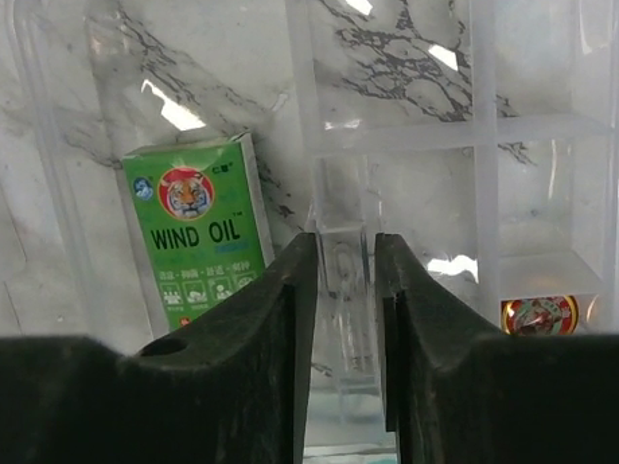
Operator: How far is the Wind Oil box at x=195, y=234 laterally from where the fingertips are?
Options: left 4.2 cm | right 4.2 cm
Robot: left 4.2 cm
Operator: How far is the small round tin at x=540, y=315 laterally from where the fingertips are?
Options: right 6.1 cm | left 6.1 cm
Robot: right 6.1 cm
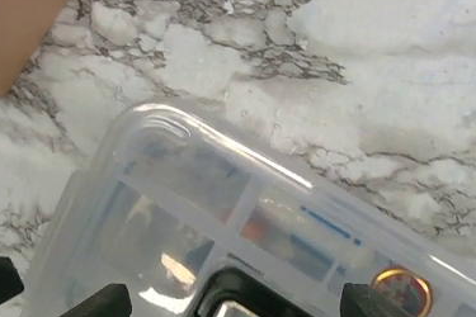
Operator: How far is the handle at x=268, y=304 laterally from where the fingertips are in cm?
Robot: Right 1.1 cm
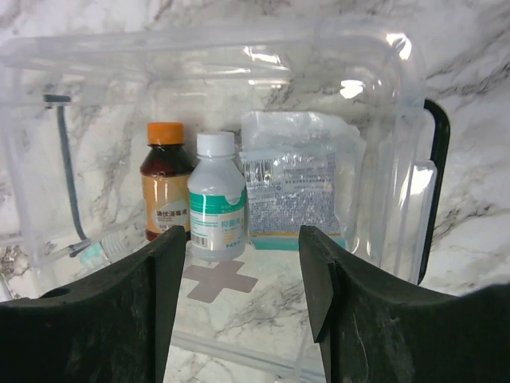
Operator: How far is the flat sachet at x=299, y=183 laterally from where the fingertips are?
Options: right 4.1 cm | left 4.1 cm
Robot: right 4.1 cm
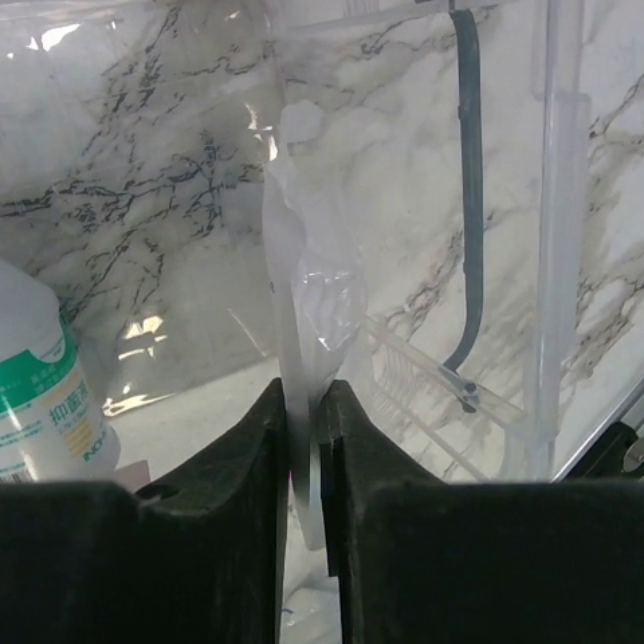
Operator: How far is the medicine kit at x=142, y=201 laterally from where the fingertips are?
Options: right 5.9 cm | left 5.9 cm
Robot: left 5.9 cm
